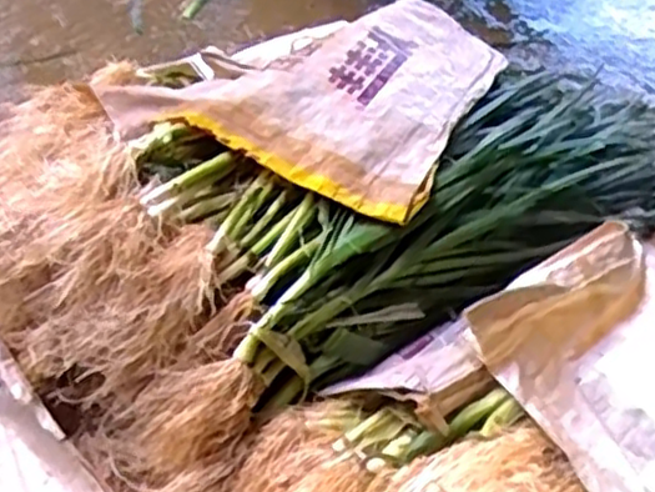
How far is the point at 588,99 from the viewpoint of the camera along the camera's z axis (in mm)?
1071

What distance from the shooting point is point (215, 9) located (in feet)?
5.346

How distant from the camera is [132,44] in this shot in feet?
4.744

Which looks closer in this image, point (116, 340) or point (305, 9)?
point (116, 340)

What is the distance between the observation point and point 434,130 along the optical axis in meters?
0.917

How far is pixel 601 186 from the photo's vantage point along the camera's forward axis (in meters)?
1.028

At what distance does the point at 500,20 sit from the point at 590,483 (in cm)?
131.0

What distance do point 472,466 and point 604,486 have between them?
10.1 centimetres

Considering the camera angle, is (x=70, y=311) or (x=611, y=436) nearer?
(x=611, y=436)

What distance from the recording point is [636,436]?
585 mm

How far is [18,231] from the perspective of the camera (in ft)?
2.540

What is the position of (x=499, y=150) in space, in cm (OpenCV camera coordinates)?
(19.8, -11.0, 92.0)

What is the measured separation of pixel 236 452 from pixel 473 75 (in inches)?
22.91

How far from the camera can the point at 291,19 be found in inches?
63.47

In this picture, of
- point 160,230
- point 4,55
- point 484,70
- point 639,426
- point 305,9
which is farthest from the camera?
point 305,9

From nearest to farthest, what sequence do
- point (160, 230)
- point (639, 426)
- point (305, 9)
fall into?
point (639, 426), point (160, 230), point (305, 9)

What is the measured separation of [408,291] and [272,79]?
0.298 m

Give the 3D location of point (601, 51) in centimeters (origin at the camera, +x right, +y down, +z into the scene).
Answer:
(58.7, -41.4, 169.4)

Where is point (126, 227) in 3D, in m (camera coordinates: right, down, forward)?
(-0.181, -0.017, 0.735)

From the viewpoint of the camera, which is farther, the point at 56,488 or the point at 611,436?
the point at 56,488

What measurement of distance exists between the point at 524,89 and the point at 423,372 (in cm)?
52.0

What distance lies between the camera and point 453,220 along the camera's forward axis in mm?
851

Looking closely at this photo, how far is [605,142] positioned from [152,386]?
0.600 m
